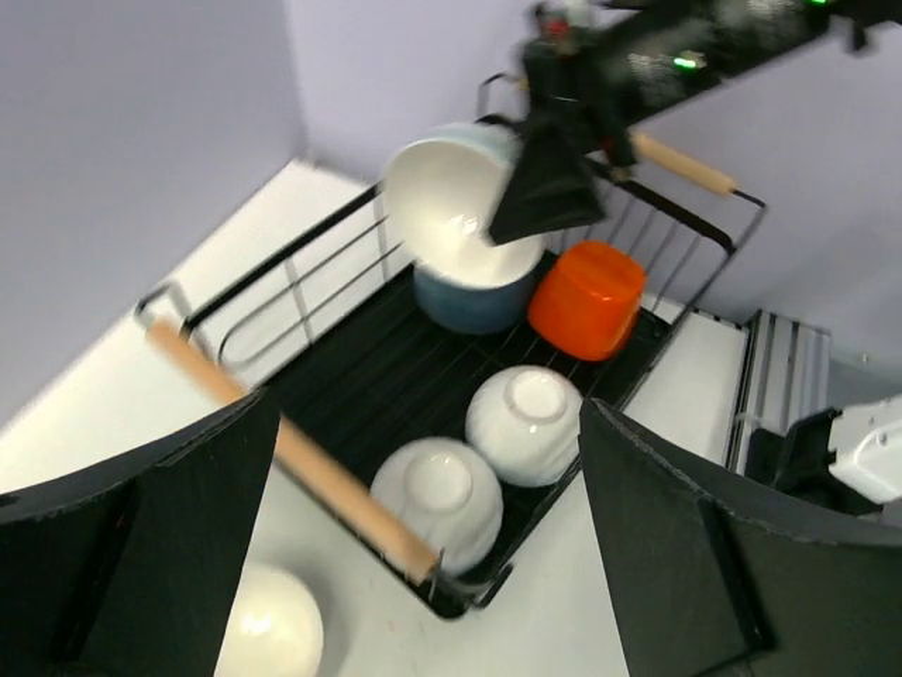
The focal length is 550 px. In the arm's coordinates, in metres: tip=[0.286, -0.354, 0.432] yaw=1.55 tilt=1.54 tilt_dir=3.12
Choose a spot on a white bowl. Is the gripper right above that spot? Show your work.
White bowl: pixel (524, 409)
Where the gripper would land: (420, 654)
Gap right in the image ≈ 0.084 m
Gap up in the image ≈ 0.173 m
Image right, in the arm's axes = (cos(yaw), sin(yaw)) = (cos(1.55), sin(1.55)) = (0.021, 1.000)
Image up, in the arm's axes = (-sin(yaw), cos(yaw)) = (-1.000, 0.021)
Move = gap right · image right + gap up · image up = 0.084 · (0.021, 1.000) + 0.173 · (-1.000, 0.021) = (-0.171, 0.088) m
Goal = tip + move = (0.286, -0.354) + (-0.171, 0.088) = (0.115, -0.266) m
Distance to move = √((-0.171)² + 0.088²) = 0.192 m
Lined up (within 0.02 m)? 0.192 ≥ 0.02, so no
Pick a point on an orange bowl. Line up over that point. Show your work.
Orange bowl: pixel (584, 306)
Where the gripper would land: (420, 654)
Gap right in the image ≈ 0.150 m
Gap up in the image ≈ 0.286 m
Image right, in the arm's axes = (cos(yaw), sin(yaw)) = (cos(1.55), sin(1.55)) = (0.021, 1.000)
Image up, in the arm's axes = (-sin(yaw), cos(yaw)) = (-1.000, 0.021)
Move = gap right · image right + gap up · image up = 0.150 · (0.021, 1.000) + 0.286 · (-1.000, 0.021) = (-0.283, 0.156) m
Goal = tip + move = (0.286, -0.354) + (-0.283, 0.156) = (0.003, -0.198) m
Distance to move = √((-0.283)² + 0.156²) = 0.323 m
Already lined up (within 0.02 m)? 0.323 ≥ 0.02, so no
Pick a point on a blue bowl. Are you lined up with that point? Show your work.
Blue bowl: pixel (465, 310)
Where the gripper would land: (420, 654)
Gap right in the image ≈ 0.036 m
Gap up in the image ≈ 0.311 m
Image right, in the arm's axes = (cos(yaw), sin(yaw)) = (cos(1.55), sin(1.55)) = (0.021, 1.000)
Image up, in the arm's axes = (-sin(yaw), cos(yaw)) = (-1.000, 0.021)
Move = gap right · image right + gap up · image up = 0.036 · (0.021, 1.000) + 0.311 · (-1.000, 0.021) = (-0.310, 0.043) m
Goal = tip + move = (0.286, -0.354) + (-0.310, 0.043) = (-0.024, -0.311) m
Distance to move = √((-0.310)² + 0.043²) = 0.313 m
Lined up (within 0.02 m)? 0.313 ≥ 0.02, so no
